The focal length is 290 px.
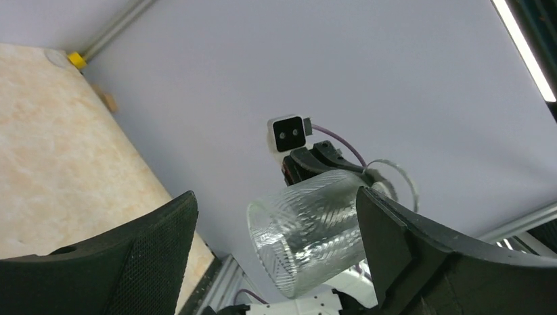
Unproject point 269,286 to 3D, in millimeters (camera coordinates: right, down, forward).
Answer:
(-31, 414, 939)

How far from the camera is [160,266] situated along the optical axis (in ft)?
0.328

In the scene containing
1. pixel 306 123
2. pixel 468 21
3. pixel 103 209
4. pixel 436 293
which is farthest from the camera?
pixel 468 21

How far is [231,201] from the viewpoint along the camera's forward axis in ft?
2.907

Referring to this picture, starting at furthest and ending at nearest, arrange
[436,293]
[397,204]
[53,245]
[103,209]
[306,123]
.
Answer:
1. [103,209]
2. [53,245]
3. [306,123]
4. [397,204]
5. [436,293]

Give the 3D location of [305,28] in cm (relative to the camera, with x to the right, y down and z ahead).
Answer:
(6.8, -32.7, 73.8)

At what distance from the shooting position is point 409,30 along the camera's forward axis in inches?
27.61

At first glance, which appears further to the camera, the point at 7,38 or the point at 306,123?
the point at 7,38

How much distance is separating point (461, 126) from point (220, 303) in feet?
2.546

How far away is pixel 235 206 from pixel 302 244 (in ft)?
2.450

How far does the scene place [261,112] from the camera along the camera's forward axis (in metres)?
0.806

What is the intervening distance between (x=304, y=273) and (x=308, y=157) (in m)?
0.184

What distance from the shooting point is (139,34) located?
80.4 cm

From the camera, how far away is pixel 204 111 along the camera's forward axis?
2.723ft

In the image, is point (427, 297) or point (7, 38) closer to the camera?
point (427, 297)

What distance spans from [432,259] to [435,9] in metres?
0.785

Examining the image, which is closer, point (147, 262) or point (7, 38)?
point (147, 262)

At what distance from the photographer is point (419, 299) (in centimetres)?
8.4

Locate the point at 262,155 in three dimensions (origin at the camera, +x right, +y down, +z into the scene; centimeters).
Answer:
(-4.5, -0.7, 83.5)

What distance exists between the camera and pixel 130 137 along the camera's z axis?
0.884 m

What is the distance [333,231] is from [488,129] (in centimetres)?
75.4

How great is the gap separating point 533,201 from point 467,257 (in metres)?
0.933

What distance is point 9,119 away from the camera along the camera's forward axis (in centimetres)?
55.4
